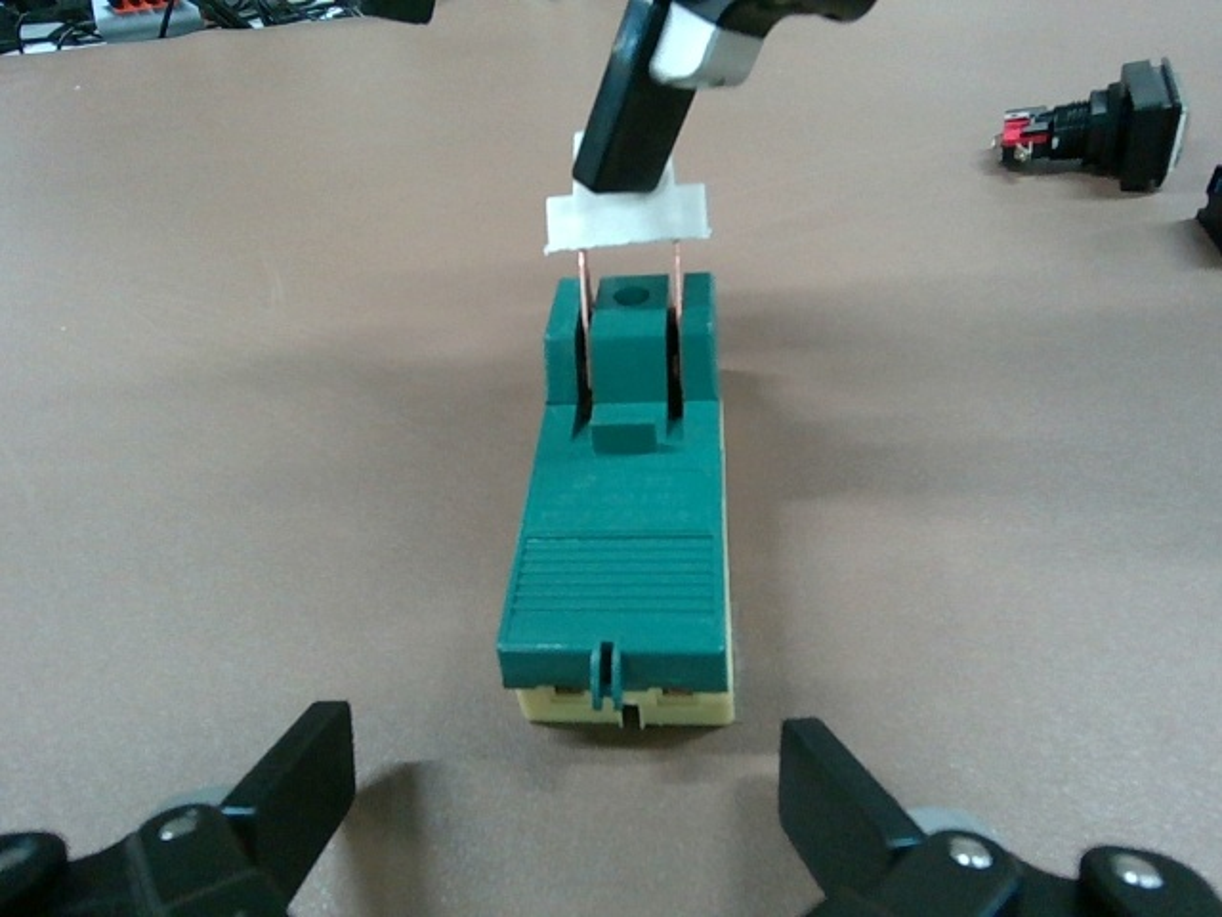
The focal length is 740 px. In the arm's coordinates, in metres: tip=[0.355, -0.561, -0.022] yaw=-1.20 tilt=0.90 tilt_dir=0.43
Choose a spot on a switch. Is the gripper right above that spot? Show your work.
Switch: pixel (621, 554)
Going straight down, the gripper lands at: (570, 746)
Offset right in the image ≈ 0.016 m
Offset up in the image ≈ 0.019 m
Image right, in the arm's axes = (cos(yaw), sin(yaw)) = (cos(-1.20), sin(-1.20)) = (0.362, -0.932)
Image up, in the arm's axes = (-sin(yaw), cos(yaw)) = (0.932, 0.362)
Move = offset right × image right + offset up × image up = 0.016 × (0.362, -0.932) + 0.019 × (0.932, 0.362) = (0.024, -0.008) m
Target = tip + move = (0.355, -0.561) + (0.024, -0.008) = (0.379, -0.569) m
Length of the move = √(0.024² + (-0.008)²) = 0.025 m
Lined up (within 0.02 m)? 0.025 ≥ 0.02, so no
